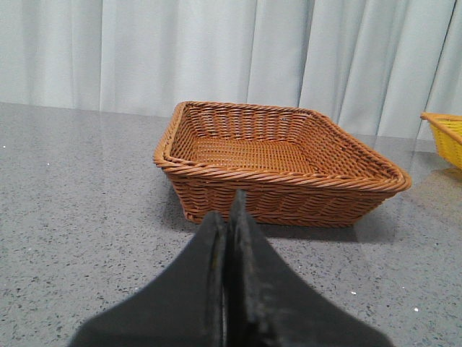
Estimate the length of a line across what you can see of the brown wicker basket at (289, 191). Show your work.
Actual size ~ 24.0 cm
Edge pixels: (153, 160), (403, 170)
Size in the image = sqrt((403 - 153)**2 + (170 - 160)**2) = 250 px
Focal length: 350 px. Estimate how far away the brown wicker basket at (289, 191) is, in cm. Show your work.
Depth = focal length * actual size / size in the image = 350 * 24.0 / 250 = 33.6 cm
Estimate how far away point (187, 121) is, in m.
0.569
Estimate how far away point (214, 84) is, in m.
0.774
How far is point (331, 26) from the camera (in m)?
0.731
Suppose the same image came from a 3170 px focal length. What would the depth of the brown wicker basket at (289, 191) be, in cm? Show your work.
Depth = focal length * actual size / size in the image = 3170 * 24.0 / 250 = 304.3 cm
